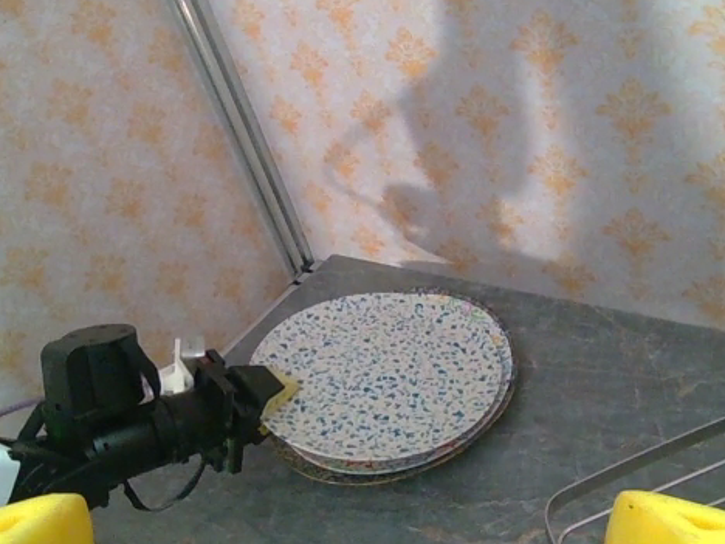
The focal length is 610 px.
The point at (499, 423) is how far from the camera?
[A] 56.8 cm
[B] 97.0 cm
[A]
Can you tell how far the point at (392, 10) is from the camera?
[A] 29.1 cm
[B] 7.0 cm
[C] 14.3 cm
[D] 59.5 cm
[D]
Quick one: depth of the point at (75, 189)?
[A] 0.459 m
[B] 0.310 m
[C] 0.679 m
[C]
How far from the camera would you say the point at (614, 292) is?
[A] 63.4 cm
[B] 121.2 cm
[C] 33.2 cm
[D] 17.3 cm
[A]
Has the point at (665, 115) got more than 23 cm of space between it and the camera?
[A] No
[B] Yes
[B]
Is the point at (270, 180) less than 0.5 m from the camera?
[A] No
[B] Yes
[A]
